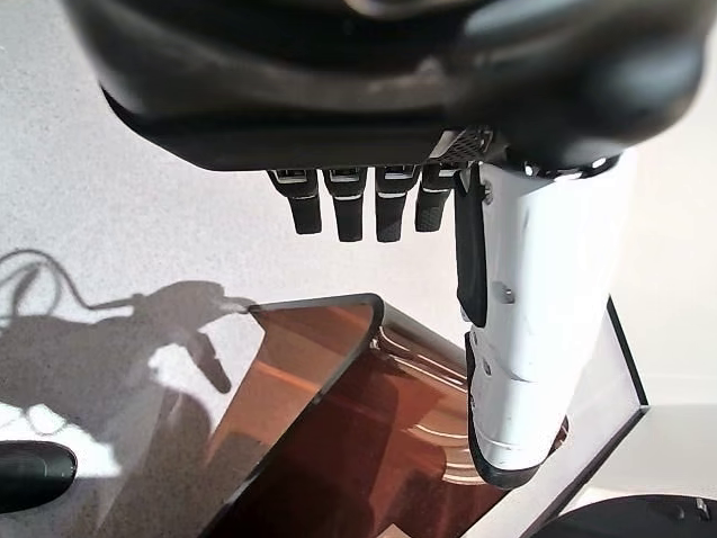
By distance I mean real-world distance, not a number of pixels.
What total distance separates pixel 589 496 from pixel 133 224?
1224mm

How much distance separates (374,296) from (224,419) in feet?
1.20

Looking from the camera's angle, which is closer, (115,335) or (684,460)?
(115,335)

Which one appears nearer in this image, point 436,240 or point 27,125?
point 27,125

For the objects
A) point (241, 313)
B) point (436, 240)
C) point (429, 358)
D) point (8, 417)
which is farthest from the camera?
point (436, 240)

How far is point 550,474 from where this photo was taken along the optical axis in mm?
968

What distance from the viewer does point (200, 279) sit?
0.55m

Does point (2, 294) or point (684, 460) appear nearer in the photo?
point (2, 294)

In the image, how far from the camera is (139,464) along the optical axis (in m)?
0.45

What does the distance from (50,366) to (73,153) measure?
28.1 cm

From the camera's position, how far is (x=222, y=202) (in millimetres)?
603

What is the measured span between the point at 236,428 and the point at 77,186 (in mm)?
396

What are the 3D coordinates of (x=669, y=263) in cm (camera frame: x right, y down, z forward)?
(109.3, -1.8, 123.6)

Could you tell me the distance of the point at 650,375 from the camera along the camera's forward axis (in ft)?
4.54

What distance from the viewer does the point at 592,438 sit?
114.4 cm

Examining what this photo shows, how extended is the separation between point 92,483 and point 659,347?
1.70 m

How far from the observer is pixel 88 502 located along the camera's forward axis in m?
0.41

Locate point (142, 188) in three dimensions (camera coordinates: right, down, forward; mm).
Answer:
(-317, -118, 536)

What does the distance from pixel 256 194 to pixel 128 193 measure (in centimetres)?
19.1

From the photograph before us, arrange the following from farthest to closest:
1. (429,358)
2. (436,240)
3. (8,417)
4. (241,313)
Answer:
(436,240) → (241,313) → (8,417) → (429,358)

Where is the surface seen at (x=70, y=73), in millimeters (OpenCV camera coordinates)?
(-415, -281, 522)

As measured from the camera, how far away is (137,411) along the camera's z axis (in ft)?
1.52

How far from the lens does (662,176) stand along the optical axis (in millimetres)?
1176
